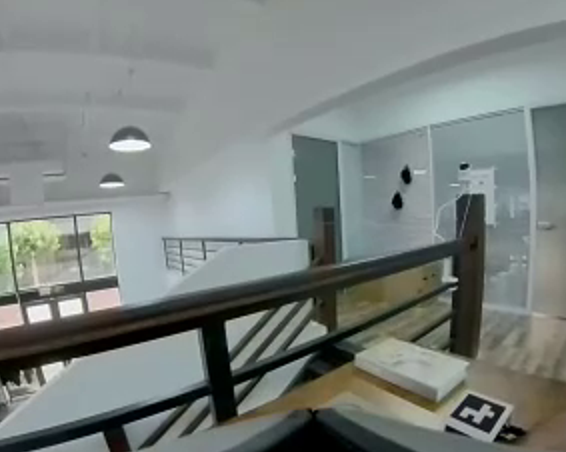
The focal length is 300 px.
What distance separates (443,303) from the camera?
382.2 centimetres

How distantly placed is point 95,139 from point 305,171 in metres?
4.739

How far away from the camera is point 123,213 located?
6582 mm

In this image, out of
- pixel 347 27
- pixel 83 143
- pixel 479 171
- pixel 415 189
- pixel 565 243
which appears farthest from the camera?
pixel 83 143

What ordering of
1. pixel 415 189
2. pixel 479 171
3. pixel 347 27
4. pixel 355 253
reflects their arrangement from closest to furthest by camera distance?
pixel 347 27, pixel 479 171, pixel 415 189, pixel 355 253

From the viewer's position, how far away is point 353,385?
0.722 meters

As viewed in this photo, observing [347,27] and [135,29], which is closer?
[347,27]

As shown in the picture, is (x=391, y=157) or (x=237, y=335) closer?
(x=237, y=335)

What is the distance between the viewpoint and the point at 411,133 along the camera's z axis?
13.900 ft

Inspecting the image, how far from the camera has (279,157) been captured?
4.042 meters

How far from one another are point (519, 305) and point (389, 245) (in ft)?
6.968

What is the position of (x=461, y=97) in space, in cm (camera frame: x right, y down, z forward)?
(230.2, -176.9, 351.3)

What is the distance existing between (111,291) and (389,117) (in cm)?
701.0

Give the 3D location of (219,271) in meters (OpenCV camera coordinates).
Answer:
(-0.510, 0.351, 2.365)

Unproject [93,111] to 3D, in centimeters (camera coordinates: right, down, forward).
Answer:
(-344.3, -213.9, 499.7)

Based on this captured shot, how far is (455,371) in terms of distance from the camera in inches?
25.83

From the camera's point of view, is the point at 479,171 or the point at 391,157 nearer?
the point at 479,171

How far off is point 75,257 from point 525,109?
339.40 inches

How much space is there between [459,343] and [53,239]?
7658mm

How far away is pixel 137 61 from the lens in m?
4.075

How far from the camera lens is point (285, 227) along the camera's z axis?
404.7 cm

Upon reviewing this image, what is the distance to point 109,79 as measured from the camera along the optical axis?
4.400 meters

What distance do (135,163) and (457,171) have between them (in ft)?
21.079
